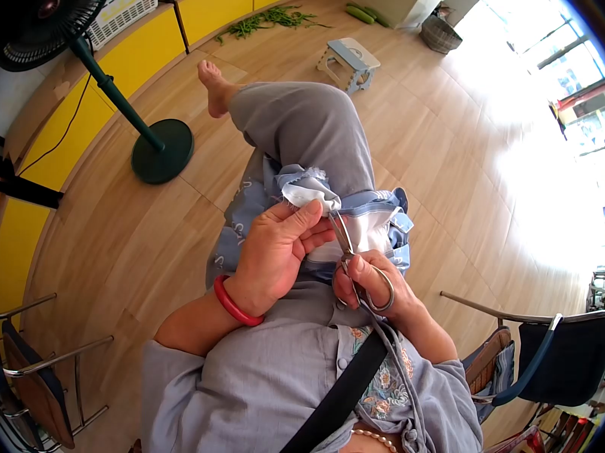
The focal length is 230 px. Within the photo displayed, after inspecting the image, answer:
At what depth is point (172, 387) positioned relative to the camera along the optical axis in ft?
0.581

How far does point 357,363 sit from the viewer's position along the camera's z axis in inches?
8.06

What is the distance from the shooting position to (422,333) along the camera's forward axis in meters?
0.257

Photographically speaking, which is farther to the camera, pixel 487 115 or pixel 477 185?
pixel 487 115

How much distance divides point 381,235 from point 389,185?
2.437 ft

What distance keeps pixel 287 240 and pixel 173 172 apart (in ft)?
2.655

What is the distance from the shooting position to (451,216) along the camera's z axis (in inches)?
40.25

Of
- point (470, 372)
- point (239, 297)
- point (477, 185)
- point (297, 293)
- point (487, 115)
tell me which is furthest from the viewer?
point (487, 115)

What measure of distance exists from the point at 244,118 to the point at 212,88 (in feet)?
0.923

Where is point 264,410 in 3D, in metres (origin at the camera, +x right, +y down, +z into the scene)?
(-0.033, 0.161, 0.153)

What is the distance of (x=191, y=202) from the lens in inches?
32.49

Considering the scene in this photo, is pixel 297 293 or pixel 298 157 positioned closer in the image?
pixel 297 293

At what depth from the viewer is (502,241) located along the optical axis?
3.555 ft

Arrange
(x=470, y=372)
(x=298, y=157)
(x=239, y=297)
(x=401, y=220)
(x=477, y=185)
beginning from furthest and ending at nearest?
(x=477, y=185)
(x=470, y=372)
(x=401, y=220)
(x=298, y=157)
(x=239, y=297)

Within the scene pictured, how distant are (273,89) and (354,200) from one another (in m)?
0.222

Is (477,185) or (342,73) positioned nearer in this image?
(342,73)

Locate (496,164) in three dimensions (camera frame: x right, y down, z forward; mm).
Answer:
(1354, -461, 1152)

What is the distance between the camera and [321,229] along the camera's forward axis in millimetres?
262

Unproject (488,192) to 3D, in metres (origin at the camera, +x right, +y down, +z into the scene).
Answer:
(1.167, -0.240, 1.093)

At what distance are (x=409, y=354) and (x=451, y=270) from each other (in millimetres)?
992

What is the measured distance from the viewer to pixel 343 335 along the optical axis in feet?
0.756

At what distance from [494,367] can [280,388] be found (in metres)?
0.755

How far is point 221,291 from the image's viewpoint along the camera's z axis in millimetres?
228
